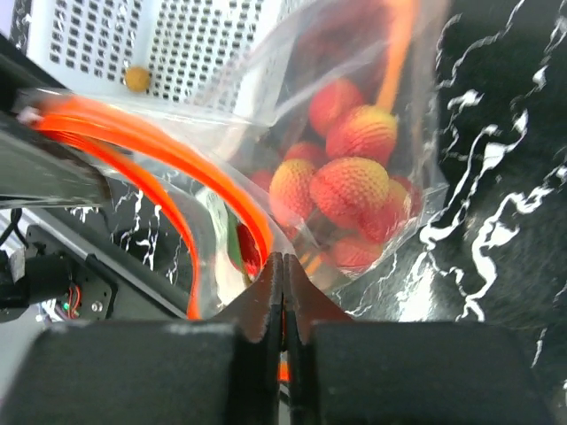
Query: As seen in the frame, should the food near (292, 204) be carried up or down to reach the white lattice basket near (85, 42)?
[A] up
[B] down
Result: [A]
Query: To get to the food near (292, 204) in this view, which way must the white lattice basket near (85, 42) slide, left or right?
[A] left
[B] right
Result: [B]
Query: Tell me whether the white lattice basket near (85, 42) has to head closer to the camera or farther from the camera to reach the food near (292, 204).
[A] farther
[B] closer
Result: [B]
